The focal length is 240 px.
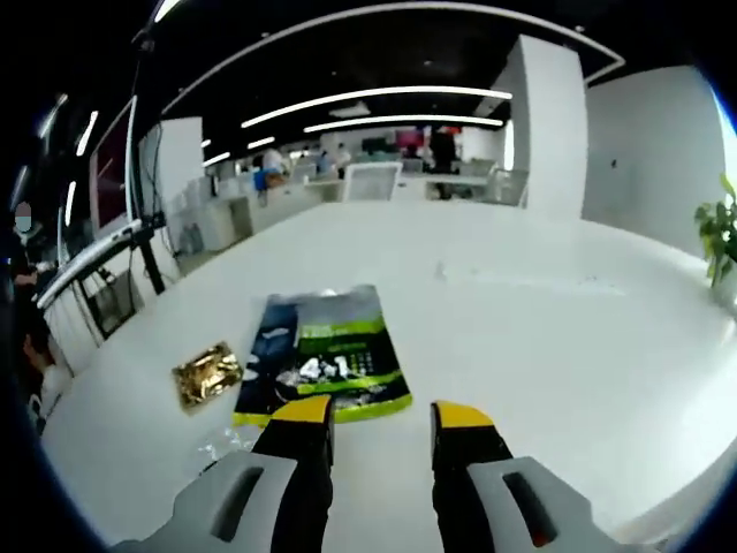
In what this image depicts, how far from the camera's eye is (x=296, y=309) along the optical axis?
9.25 inches

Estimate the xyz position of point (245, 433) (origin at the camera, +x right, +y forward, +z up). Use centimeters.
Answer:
(-8.6, 11.4, -9.0)

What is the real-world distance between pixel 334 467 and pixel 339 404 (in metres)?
0.043

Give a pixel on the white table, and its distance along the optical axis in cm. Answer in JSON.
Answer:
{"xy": [541, 334], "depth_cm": 18.1}

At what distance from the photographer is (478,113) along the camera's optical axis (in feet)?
10.585

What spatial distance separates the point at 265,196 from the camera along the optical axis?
2.193 metres

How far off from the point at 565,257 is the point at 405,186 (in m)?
1.841

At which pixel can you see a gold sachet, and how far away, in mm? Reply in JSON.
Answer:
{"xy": [207, 371], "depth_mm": 155}

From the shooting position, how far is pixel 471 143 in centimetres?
361.0

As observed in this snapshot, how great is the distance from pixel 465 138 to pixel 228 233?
13.462 ft

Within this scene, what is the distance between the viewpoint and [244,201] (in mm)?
2539

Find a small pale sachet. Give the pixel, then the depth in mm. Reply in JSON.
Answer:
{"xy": [225, 444], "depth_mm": 104}

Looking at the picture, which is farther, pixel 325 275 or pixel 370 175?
pixel 370 175

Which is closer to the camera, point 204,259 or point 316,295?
point 316,295

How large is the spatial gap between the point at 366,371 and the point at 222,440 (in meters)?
0.112

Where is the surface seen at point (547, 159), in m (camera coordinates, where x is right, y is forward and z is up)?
(1.654, 1.820, 1.309)

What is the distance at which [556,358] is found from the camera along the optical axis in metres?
0.154

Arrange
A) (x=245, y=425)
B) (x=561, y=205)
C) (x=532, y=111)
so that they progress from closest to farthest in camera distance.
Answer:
(x=245, y=425) → (x=532, y=111) → (x=561, y=205)

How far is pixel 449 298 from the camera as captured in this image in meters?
0.243

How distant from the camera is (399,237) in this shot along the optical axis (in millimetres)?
430
